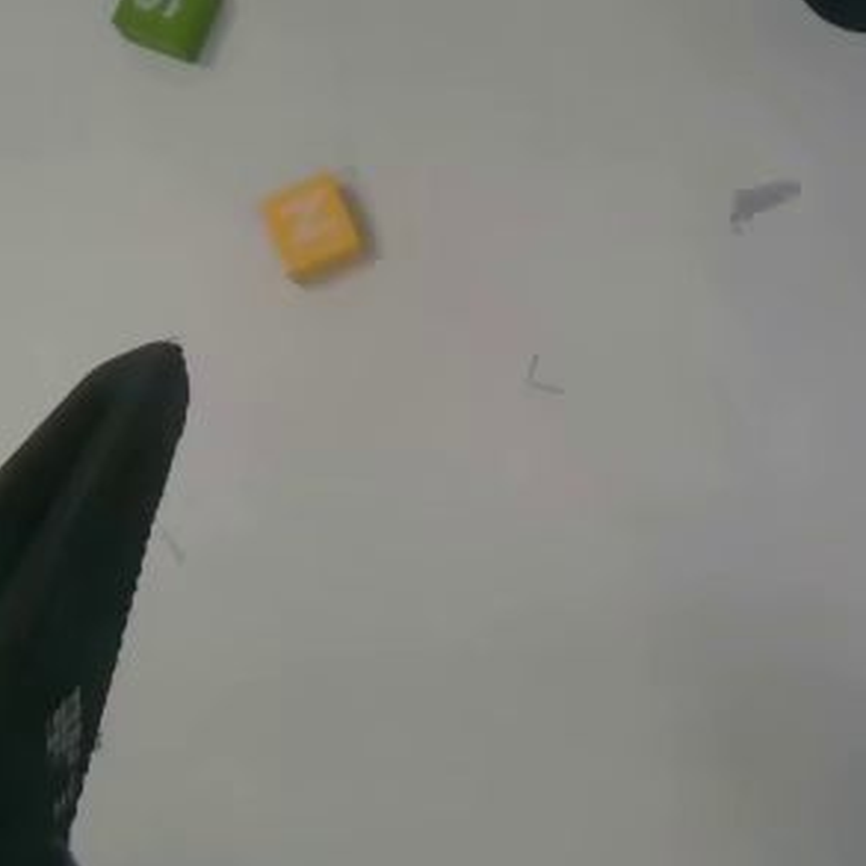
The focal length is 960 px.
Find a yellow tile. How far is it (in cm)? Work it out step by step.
Position in the image: (308, 220)
Opposite edges: (295, 187), (330, 269)
Size in pixels = √((330 - 295)² + (269 - 187)²) = 89 px
True size ≈ 3.2 cm
Distance = focal length × true size / size in pixels = 960 × 3.2 / 89 = 34.5 cm
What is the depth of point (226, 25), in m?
0.369
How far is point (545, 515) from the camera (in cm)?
34.6
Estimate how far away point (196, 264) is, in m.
0.360
